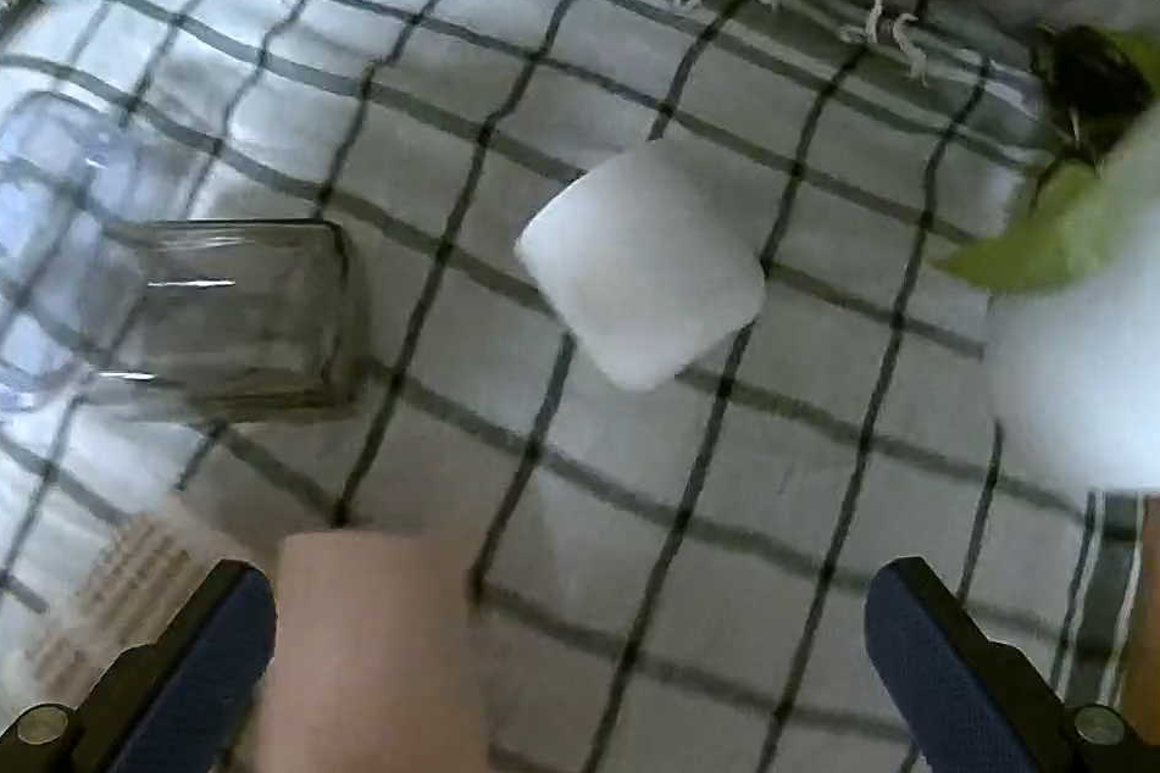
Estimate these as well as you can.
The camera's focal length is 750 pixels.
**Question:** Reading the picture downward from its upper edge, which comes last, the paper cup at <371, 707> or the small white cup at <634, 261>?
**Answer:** the paper cup

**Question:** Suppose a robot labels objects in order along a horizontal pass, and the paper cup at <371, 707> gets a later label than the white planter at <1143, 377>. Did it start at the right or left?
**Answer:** right

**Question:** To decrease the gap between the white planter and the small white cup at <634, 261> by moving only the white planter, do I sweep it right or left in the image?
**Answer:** left

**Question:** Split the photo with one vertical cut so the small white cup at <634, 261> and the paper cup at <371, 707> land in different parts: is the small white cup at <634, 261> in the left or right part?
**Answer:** right

